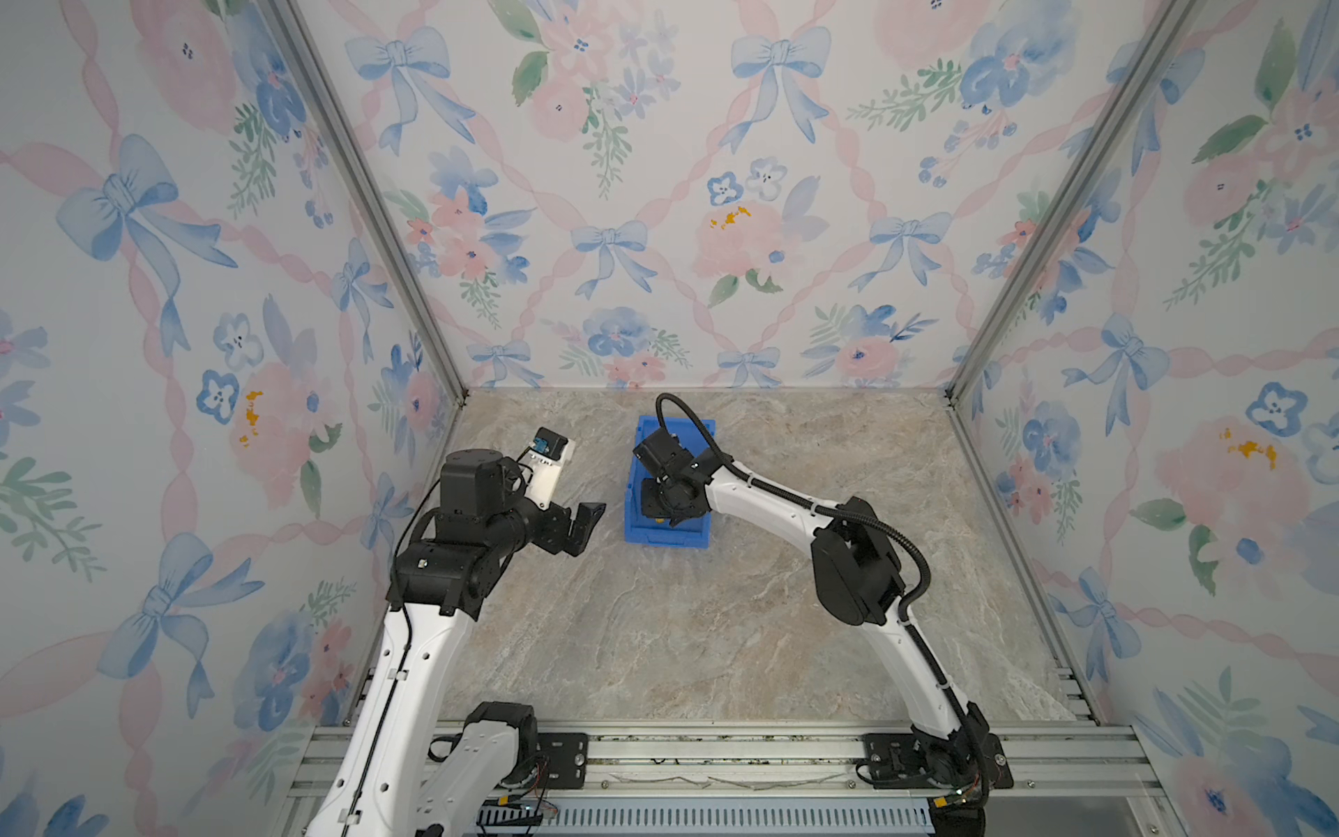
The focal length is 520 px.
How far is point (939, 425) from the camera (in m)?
1.167
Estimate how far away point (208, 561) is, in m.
0.591
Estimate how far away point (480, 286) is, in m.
1.048
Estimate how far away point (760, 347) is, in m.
1.170
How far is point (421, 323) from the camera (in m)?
1.073
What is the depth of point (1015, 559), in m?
0.979
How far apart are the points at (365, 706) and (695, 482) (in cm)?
43.6
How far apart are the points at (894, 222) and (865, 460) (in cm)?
46.5
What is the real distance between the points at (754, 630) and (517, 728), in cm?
40.4
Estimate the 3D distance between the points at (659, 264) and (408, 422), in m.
0.597
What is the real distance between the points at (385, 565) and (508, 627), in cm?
28.8
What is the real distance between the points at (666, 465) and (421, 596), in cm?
38.8
